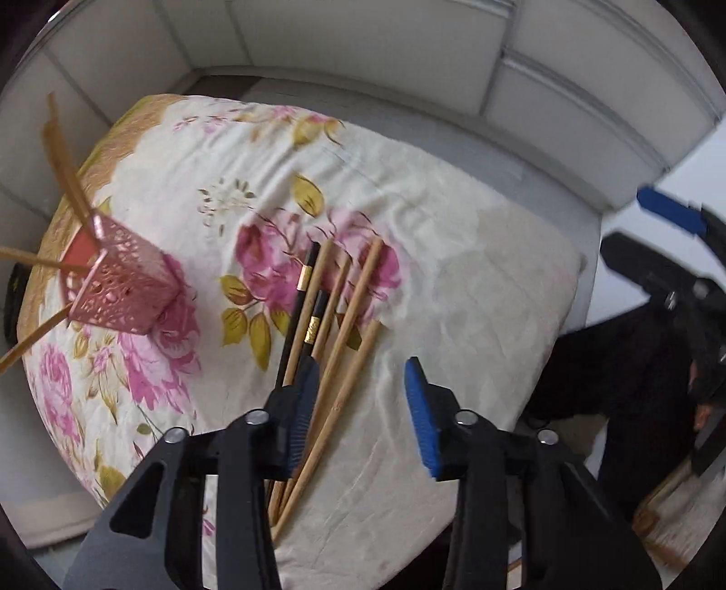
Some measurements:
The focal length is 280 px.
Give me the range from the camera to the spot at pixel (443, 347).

Depth: 19.7 cm.

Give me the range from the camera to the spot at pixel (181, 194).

Depth: 25.0 cm.

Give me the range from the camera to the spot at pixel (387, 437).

Depth: 18.5 cm.

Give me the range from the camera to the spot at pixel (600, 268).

Depth: 51.7 cm.

